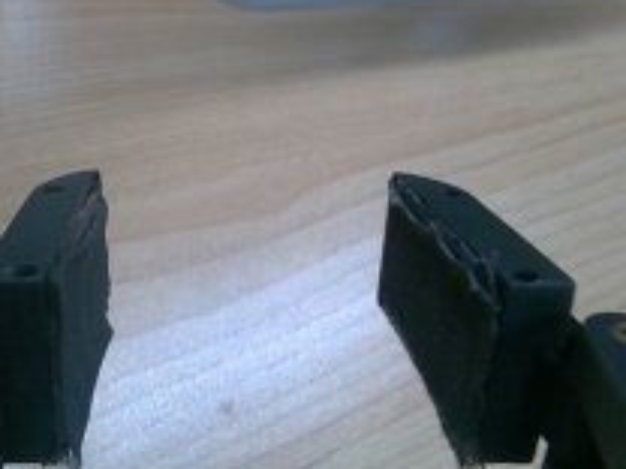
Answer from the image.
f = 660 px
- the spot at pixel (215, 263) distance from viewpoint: 0.18 m
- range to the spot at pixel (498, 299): 0.08 m
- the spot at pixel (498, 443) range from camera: 0.09 m
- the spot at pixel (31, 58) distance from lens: 0.19 m
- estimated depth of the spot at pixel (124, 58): 0.21 m
